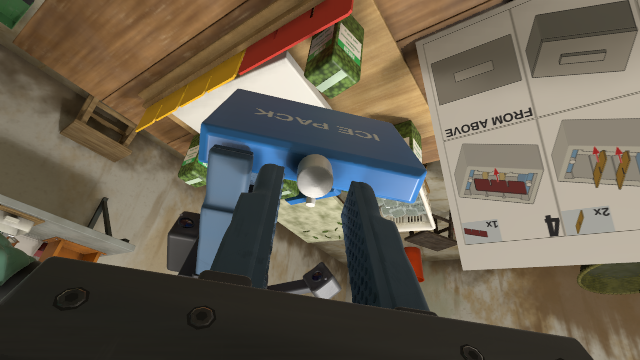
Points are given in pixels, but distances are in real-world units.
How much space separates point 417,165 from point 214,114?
115 mm

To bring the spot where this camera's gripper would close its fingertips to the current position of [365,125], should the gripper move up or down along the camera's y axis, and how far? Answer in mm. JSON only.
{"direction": "up", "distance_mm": 44}

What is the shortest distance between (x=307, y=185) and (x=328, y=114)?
9.2 cm

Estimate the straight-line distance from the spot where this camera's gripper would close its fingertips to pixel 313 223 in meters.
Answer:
2.01

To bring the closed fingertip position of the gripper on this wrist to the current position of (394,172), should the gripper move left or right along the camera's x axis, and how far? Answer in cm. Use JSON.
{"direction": "right", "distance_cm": 4.2}

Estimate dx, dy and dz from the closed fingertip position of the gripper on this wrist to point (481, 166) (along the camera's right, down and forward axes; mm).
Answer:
(197, -22, 236)

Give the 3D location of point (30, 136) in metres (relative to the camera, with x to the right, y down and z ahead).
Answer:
(-1.471, -0.221, 1.647)

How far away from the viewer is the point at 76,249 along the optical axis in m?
1.50

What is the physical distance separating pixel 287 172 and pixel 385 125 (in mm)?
106

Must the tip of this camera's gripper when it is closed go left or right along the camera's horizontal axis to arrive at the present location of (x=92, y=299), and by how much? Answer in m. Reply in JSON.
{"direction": "left", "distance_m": 0.035}

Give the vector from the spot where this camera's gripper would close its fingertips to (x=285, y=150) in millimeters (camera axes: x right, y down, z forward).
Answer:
(-15, -20, 12)

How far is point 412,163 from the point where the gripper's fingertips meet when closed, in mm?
63

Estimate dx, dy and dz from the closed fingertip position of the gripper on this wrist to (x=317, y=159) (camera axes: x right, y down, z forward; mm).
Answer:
(2, -15, 7)

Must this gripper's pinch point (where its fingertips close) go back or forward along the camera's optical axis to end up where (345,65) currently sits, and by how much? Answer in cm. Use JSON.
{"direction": "forward", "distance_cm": 20.1}

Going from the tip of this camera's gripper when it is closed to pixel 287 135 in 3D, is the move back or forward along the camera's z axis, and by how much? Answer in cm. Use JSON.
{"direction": "forward", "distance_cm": 2.1}

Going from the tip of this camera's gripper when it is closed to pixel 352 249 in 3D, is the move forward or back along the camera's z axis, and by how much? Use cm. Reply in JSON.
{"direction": "back", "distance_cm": 2.8}

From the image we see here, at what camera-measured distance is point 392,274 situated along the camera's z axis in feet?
0.31

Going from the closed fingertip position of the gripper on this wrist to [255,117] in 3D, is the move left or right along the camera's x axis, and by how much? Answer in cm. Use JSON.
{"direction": "left", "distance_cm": 3.5}

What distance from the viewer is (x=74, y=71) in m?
0.56

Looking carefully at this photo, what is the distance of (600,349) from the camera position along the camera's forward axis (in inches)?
96.57
